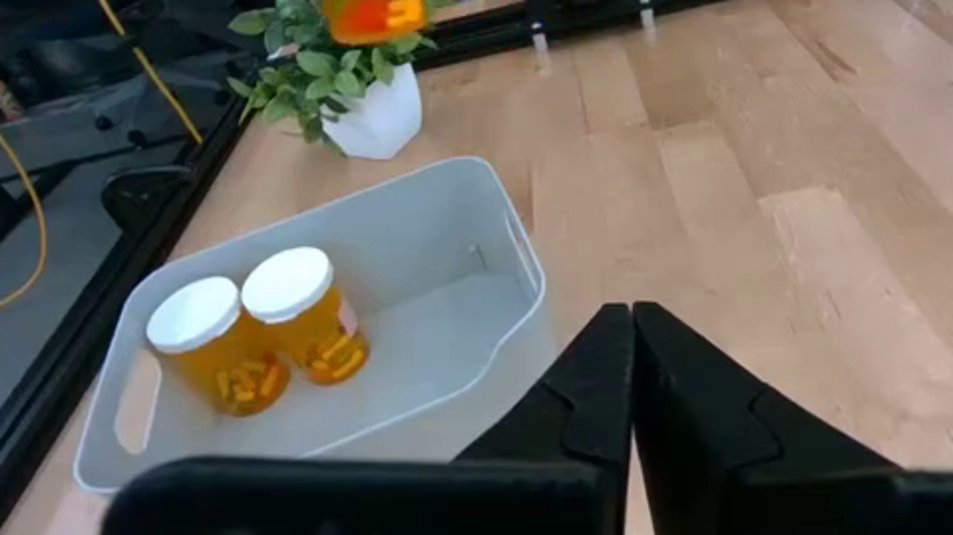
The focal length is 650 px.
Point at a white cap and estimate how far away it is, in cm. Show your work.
Pixel: (287, 285)
Opposite edges: (247, 310), (327, 257)
Apparent size = sqrt((327 - 247)**2 + (310 - 257)**2) = 96 px
Real size ~ 4.6 cm
Depth = focal length * real size / apparent size = 650 * 4.6 / 96 = 31.1 cm
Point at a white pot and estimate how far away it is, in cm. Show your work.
Pixel: (379, 126)
Opposite edges: (343, 149), (419, 92)
Apparent size = sqrt((419 - 343)**2 + (149 - 92)**2) = 95 px
Real size ~ 7.7 cm
Depth = focal length * real size / apparent size = 650 * 7.7 / 95 = 52.7 cm
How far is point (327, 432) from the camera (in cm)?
32.4
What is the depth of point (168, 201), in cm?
51.5
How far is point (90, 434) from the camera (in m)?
0.258
